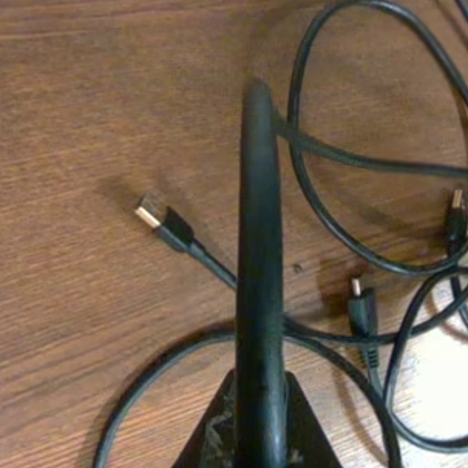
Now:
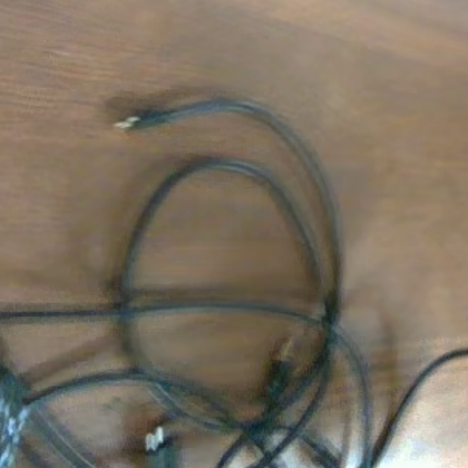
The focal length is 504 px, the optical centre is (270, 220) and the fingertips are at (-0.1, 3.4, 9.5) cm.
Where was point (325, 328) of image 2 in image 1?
out of view
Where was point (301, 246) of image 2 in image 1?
[453, 85]
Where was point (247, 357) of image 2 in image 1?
[421, 209]
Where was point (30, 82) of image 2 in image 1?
out of view
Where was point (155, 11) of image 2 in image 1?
out of view
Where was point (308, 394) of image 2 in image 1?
out of view
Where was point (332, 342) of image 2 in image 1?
out of view
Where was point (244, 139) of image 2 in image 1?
out of view
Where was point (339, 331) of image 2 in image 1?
out of view
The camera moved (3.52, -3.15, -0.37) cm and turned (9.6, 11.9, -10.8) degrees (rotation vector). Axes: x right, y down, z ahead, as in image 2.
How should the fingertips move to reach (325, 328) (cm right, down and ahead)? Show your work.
Same point in image 1: out of view, so can't triangulate
Estimated depth ≈ 34.9 cm
Right of the camera = (x - centre x) * depth / focal length = (325 - 270) * 34.9 / 504 = 3.8 cm
Down from the camera = (y - centre y) * depth / focal length = (328 - 220) * 34.9 / 504 = 7.5 cm
From the fingertips = (right, down, depth) - fingertips = (3.8, 7.5, 34.9) - (-0.1, 3.4, 9.5) = (3.9, 4.1, 25.4) cm
If I closed now, would that point be between the fingertips? no
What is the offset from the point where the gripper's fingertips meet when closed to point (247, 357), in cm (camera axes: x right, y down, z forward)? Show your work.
Same point in image 1: (421, 209)
Lens distortion: small
Without the rotation = (421, 209) rotated by (-9.6, -11.9, 10.8) degrees = (305, 311)
Shift in x = 305 - 247 = 58 px
Pixels from centre = 305 - 270 = 35 px
Depth = (focal length * move right - pixels from centre * move ahead) / shift = (504 * 3.52 - 35 * (-0.37)) / 58 = (1774.08 - (-12.95)) / 58 = 1787.03 / 58 = 30.8 cm
Right of the camera = (x - centre x) * depth / focal length = (247 - 270) * 30.8 / 504 = -1.4 cm
Down from the camera = (y - centre y) * depth / focal length = (357 - 220) * 30.8 / 504 = 8.4 cm
From the fingertips = (right, down, depth) - fingertips = (-1.4, 8.4, 30.8) - (-0.1, 3.4, 9.5) = (-1.3, 5.0, 21.3) cm
If I closed now, would that point be between the fingertips? no
